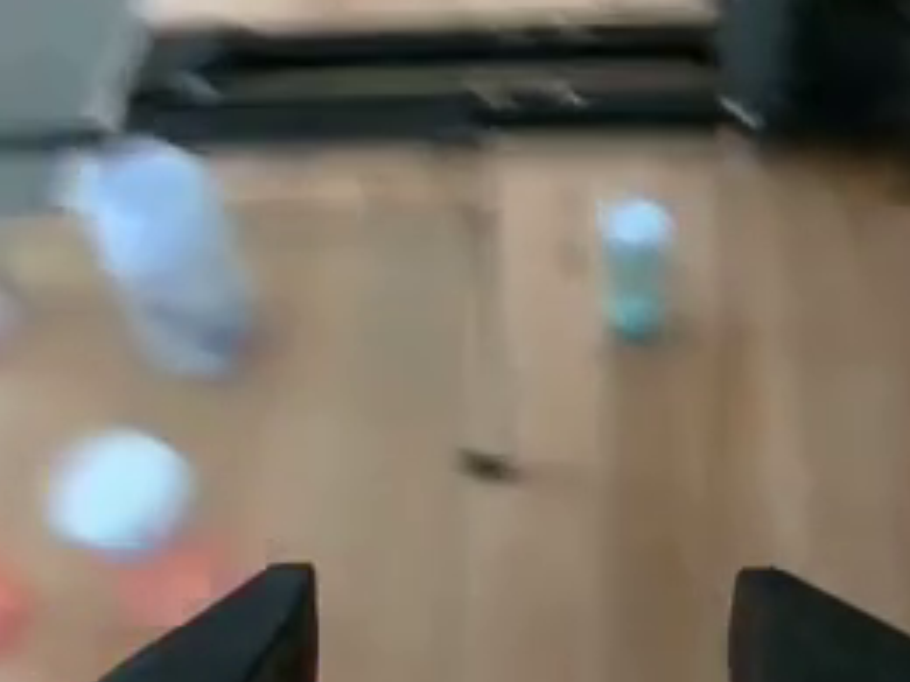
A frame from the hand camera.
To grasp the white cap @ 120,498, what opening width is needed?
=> About 2.9 centimetres.
